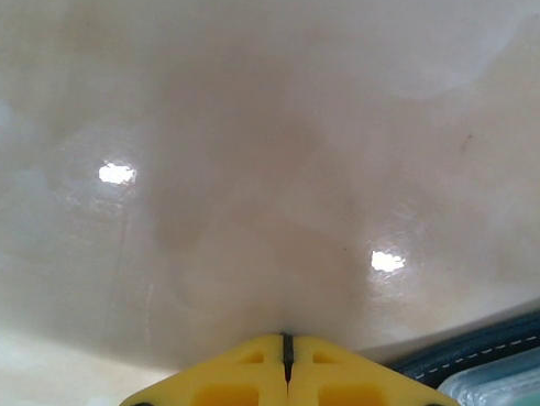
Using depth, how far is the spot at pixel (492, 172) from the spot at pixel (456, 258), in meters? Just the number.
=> 0.018
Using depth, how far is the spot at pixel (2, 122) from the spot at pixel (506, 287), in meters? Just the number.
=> 0.097
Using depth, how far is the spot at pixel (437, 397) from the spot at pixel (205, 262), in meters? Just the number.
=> 0.045
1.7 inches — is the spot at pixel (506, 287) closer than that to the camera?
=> No.
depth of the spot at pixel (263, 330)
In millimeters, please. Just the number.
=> 89
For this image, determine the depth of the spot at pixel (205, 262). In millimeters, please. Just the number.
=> 82
